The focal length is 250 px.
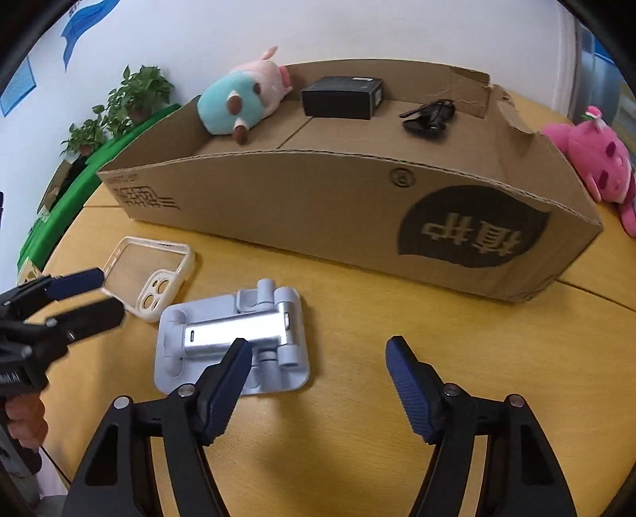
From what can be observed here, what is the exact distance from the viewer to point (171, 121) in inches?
9.95

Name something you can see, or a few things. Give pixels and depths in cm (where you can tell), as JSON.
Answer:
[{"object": "clear phone case", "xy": [153, 275]}, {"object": "teal-and-pink plush pig", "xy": [242, 100], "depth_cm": 24.6}, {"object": "black box", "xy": [342, 102], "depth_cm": 26.3}, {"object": "cardboard box", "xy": [357, 207], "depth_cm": 10.8}, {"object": "folded grey phone stand", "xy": [233, 334]}, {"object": "pink plush", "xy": [596, 159]}]

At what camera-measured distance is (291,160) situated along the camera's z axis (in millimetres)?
97

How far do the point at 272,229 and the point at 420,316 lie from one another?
106 mm

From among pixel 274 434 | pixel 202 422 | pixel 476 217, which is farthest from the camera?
pixel 274 434

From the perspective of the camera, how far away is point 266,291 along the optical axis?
138 mm

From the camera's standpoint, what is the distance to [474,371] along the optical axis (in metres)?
0.11

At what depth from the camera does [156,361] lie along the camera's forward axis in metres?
0.13

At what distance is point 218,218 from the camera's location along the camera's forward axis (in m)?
0.17

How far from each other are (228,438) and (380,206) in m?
0.15

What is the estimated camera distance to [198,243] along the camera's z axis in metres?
0.20

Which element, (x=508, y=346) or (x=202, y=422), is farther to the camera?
(x=508, y=346)

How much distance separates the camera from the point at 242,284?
0.17m

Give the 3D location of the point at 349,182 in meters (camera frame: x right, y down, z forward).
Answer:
(0.013, -0.039, 0.097)

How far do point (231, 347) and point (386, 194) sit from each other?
9.3 cm

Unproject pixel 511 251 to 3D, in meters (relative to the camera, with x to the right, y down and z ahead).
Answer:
(0.090, -0.012, 0.088)

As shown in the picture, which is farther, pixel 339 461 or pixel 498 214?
pixel 339 461

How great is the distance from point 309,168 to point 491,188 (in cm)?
7.4
